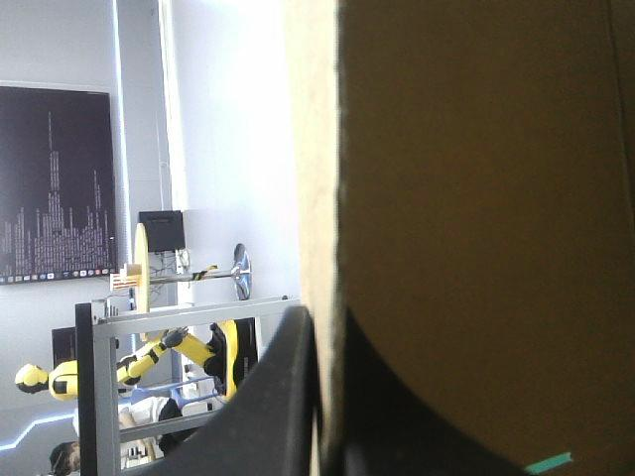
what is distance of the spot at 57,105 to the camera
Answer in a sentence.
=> The spot at 57,105 appears at a camera distance of 3.62 m.
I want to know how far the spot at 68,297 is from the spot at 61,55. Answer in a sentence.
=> The distance separating the spot at 68,297 and the spot at 61,55 is roughly 1.78 m.
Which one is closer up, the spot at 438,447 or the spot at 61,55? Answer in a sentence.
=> In the comparison between the spot at 438,447 and the spot at 61,55, the closer to the camera is the spot at 438,447.
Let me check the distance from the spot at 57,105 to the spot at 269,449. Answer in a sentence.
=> Taking depth into account, the spot at 57,105 and the spot at 269,449 are 4.10 m apart.
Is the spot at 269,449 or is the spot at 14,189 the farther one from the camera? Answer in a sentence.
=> Between the spot at 269,449 and the spot at 14,189, the object deeper in the scene is the spot at 14,189.
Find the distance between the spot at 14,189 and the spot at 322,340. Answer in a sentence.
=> In the real scene, the spot at 14,189 and the spot at 322,340 are separated by 3.95 m, point to point.
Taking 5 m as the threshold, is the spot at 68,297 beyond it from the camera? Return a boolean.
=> false
